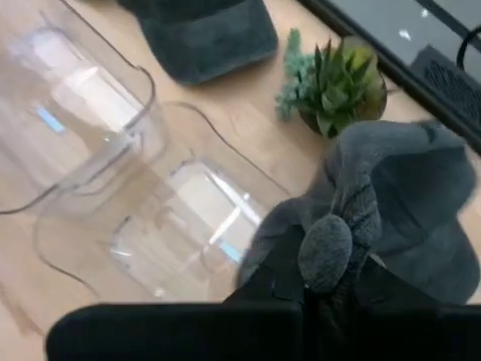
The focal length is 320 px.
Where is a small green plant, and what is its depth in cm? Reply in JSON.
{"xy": [333, 89], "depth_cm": 30.0}
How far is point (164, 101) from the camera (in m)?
0.395
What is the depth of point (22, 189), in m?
0.353
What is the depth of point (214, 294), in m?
0.343
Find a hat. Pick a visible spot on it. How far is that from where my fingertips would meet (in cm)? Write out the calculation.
Where the fingertips would meet: at (306, 237), depth ≈ 10.9 cm
Hat: at (208, 35), depth ≈ 38.0 cm
Ahead = object depth - fingertip depth = 38.0 - 10.9 = 27.1 cm
Right of the fingertips ≈ -9.0 cm
Down from the fingertips ≈ -19.3 cm
Total distance = sqrt(ahead^2 + right^2 + down^2) = sqrt(27.1^2 + (-9.0)^2 + (-19.3)^2) = 34.5 cm
